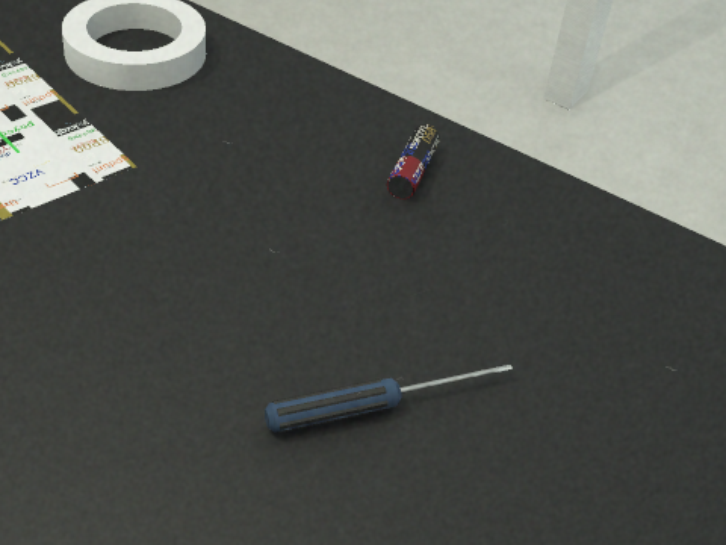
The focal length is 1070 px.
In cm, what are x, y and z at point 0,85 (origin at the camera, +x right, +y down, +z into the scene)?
(-28.1, -14.5, 83.6)

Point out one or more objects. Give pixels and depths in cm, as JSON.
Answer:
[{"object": "screwdriver", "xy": [347, 401], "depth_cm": 61.0}]

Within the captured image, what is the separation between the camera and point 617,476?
0.608 m

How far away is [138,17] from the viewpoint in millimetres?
909

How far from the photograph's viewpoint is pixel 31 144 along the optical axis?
0.784 metres

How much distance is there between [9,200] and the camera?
0.736m

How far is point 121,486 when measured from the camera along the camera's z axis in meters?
0.573

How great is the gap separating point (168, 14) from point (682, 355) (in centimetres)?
50.3

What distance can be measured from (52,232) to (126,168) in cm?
8.3

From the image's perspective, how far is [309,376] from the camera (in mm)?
643

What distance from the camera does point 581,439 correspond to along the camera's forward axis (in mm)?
626

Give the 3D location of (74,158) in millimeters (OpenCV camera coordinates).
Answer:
(-208, -82, 777)

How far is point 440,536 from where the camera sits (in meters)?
0.568
